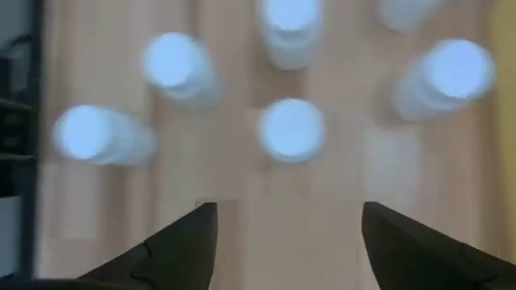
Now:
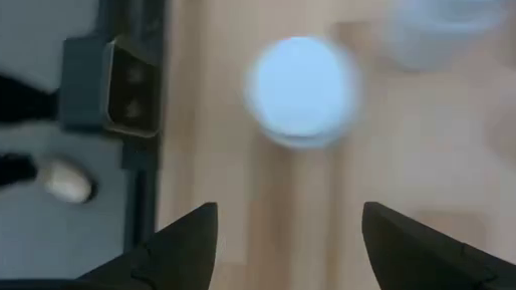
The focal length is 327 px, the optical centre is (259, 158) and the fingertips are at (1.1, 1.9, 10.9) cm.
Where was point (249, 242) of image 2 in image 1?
[94, 225]
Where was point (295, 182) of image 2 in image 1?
[126, 187]
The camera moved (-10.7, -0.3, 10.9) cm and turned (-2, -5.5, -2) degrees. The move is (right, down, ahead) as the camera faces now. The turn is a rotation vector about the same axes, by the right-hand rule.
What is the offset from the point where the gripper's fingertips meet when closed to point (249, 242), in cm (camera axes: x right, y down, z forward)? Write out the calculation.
In image 1: (94, 225)
Lens distortion: small
With the camera's turn undone = (94, 225) rotated by (2, 5.5, 2) degrees = (131, 206)
Disparity in x = 131 - 249 = -118 px
Pixels from centre = 131 - 259 = -128 px
Depth = (focal length * move right - pixels from centre * move ahead) / disparity = (327 * (-10.7) - (-128) * 10.9) / (-118) = (-3498.9 - (-1395.2)) / (-118) = -2103.7 / (-118) = 17.8 cm
Right of the camera = (x - centre x) * depth / focal length = (249 - 259) * 17.8 / 327 = -0.5 cm
Down from the camera = (y - centre y) * depth / focal length = (242 - 158) * 17.8 / 327 = 4.6 cm
Offset = (right, down, depth) - fingertips = (-0.5, 4.6, 17.8) - (1.1, 1.9, 10.9) = (-1.6, 2.7, 6.9) cm
Would the fingertips close on that exact spot? no
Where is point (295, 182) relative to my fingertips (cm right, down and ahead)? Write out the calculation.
In image 1: (126, 187)
Lens distortion: small
With the camera's turn undone = (126, 187) rotated by (2, 5.5, 2) degrees = (161, 171)
Disparity in x = 161 - 295 = -134 px
Pixels from centre = 161 - 259 = -98 px
Depth = (focal length * move right - pixels from centre * move ahead) / disparity = (327 * (-10.7) - (-98) * 10.9) / (-134) = (-3498.9 - (-1068.2)) / (-134) = -2430.7 / (-134) = 18.1 cm
Right of the camera = (x - centre x) * depth / focal length = (295 - 259) * 18.1 / 327 = 2.0 cm
Down from the camera = (y - centre y) * depth / focal length = (182 - 158) * 18.1 / 327 = 1.3 cm
Offset = (right, down, depth) - fingertips = (2.0, 1.3, 18.1) - (1.1, 1.9, 10.9) = (0.9, -0.6, 7.2) cm
Would the fingertips close on that exact spot? no
